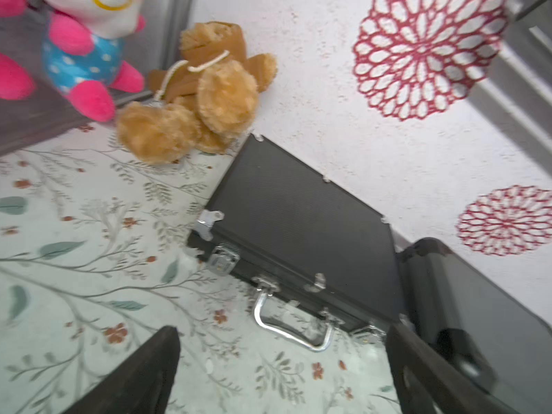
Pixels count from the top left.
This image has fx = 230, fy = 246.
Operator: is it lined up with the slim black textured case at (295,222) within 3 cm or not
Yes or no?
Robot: No
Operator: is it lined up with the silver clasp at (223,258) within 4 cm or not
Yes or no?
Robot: No
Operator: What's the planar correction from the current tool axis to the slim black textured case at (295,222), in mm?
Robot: Right 8 mm, then down 64 mm
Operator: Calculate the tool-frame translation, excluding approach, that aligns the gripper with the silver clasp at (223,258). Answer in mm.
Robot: Left 69 mm, then down 70 mm
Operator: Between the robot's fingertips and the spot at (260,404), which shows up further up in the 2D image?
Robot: The robot's fingertips
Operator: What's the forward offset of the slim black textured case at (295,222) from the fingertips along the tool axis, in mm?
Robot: ~193 mm
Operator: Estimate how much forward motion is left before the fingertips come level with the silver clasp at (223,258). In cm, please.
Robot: ~13.2 cm
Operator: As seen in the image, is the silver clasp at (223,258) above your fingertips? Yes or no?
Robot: Yes
